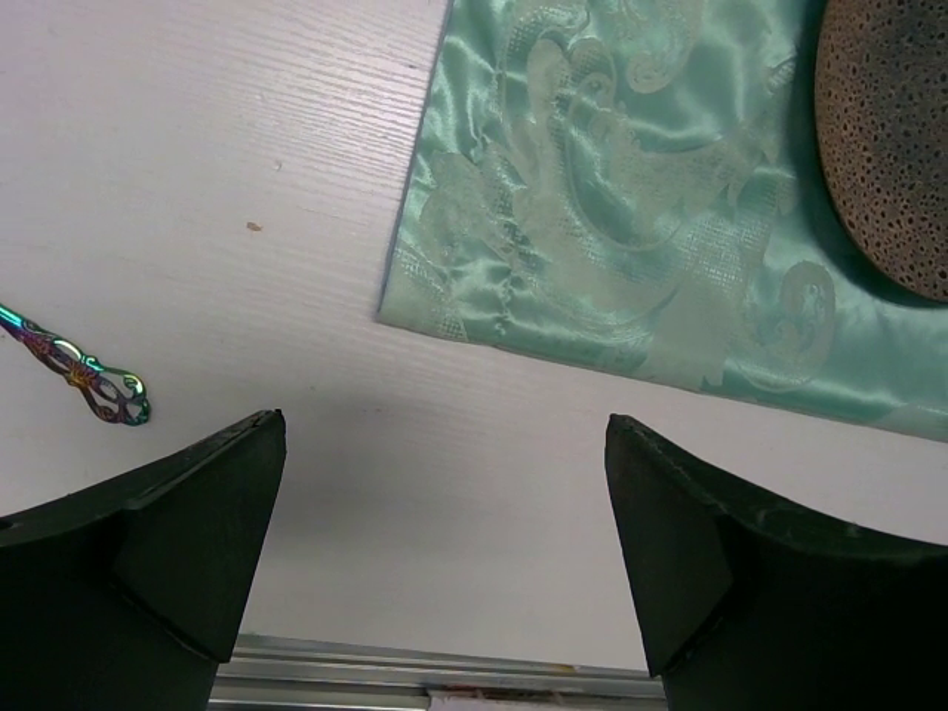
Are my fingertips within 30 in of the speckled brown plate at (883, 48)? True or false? true
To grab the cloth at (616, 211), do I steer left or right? Looks like right.
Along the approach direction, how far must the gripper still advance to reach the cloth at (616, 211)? 160 mm from the fingertips.
